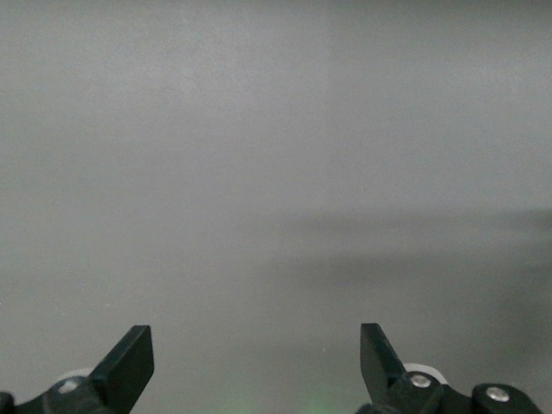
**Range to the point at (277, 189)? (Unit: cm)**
57.7

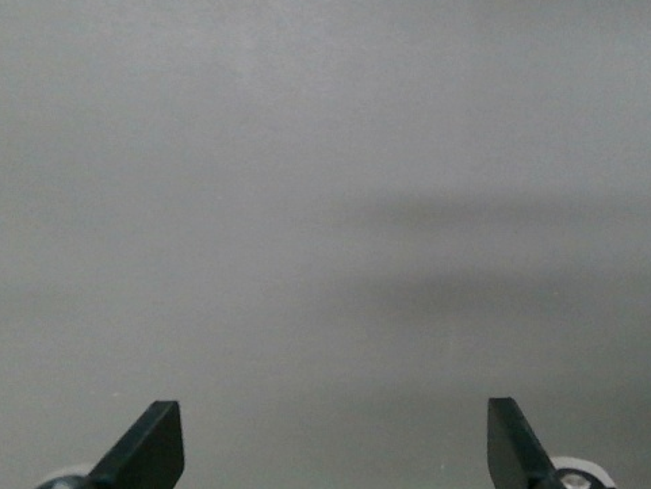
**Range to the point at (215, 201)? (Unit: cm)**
54.4

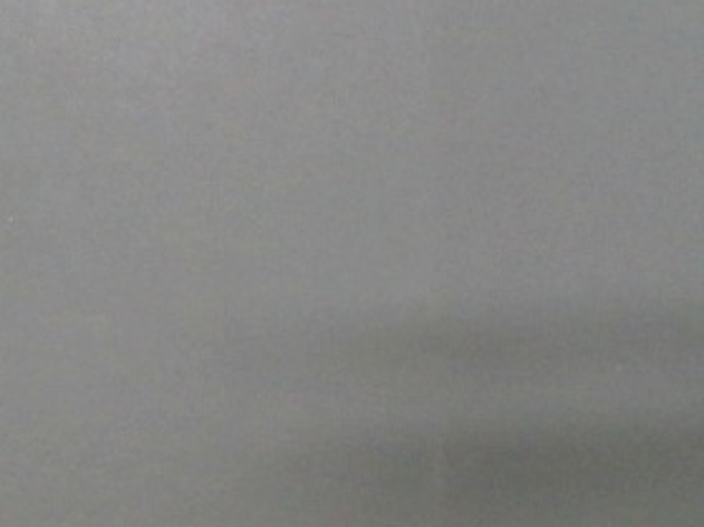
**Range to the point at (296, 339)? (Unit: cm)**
58.2

